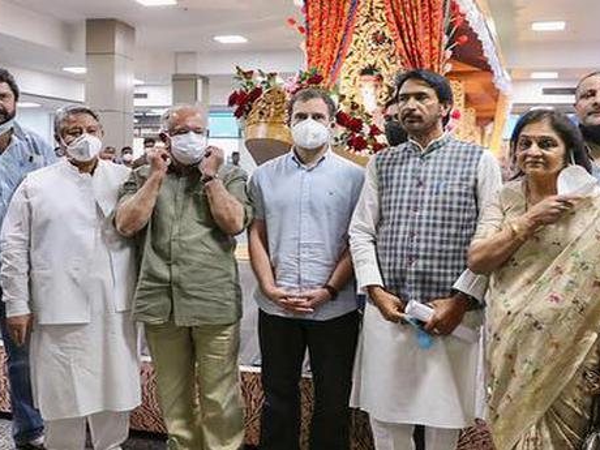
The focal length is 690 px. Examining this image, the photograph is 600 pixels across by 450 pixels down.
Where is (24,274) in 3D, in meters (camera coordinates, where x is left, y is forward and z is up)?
(1.01, 2.60, -0.18)

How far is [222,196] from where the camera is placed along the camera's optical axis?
247 centimetres

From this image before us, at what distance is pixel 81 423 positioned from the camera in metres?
2.66

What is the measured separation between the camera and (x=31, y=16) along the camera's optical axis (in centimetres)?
945

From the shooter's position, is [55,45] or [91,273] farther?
[55,45]

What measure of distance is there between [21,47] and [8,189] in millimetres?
8583

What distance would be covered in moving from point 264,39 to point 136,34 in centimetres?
194

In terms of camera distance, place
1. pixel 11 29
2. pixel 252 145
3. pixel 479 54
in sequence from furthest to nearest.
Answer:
1. pixel 11 29
2. pixel 479 54
3. pixel 252 145

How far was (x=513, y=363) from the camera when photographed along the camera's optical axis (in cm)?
188

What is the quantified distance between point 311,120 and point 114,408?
1.29 meters

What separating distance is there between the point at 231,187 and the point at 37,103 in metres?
16.1

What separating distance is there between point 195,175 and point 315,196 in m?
0.47

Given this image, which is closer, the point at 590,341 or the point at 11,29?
the point at 590,341

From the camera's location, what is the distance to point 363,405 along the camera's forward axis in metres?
2.33

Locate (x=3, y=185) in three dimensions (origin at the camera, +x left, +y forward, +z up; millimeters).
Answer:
(1227, 2948, 162)

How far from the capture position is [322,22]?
496cm

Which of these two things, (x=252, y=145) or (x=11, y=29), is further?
(x=11, y=29)

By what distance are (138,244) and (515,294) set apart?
144 centimetres

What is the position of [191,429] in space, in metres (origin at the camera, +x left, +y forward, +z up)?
(0.41, 2.65, -0.77)

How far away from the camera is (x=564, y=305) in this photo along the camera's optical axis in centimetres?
181

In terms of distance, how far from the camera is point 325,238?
2468mm

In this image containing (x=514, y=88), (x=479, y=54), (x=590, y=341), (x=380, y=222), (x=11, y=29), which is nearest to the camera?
(x=590, y=341)

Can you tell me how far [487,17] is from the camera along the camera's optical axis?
6637 millimetres
